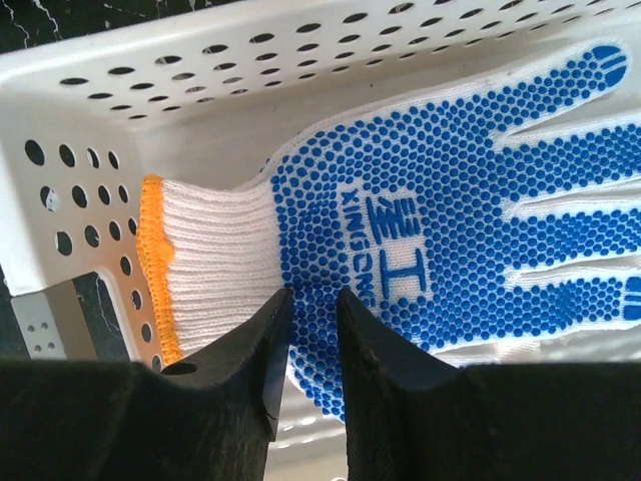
Measured from the fingertips, the glove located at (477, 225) is 7 centimetres away.
